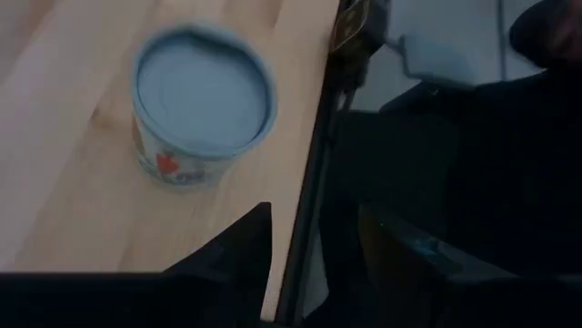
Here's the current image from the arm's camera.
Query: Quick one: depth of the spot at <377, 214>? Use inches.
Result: 3.6 in
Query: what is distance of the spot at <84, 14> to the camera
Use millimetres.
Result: 193 mm
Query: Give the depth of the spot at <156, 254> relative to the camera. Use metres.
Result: 0.180 m
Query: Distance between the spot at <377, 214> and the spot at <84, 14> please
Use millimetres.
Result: 226 mm
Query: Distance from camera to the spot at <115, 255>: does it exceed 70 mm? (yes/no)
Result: yes
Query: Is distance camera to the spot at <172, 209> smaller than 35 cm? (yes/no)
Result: yes
